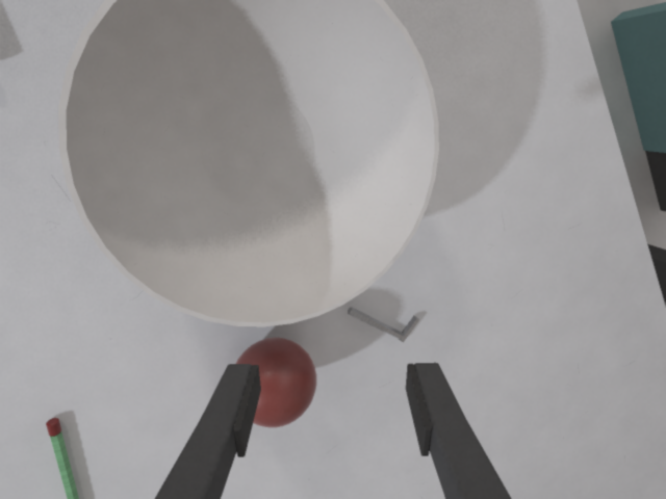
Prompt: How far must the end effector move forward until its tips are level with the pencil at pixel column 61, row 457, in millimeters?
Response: 104 mm

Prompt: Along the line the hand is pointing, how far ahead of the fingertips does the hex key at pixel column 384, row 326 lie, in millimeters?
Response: 189 mm

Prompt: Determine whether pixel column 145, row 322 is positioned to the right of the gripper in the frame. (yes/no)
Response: No

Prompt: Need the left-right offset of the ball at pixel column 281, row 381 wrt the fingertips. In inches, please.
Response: Left: 1.5 in

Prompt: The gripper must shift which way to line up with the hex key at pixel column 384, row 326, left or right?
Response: Right

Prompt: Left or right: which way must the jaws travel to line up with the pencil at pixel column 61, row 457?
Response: Left

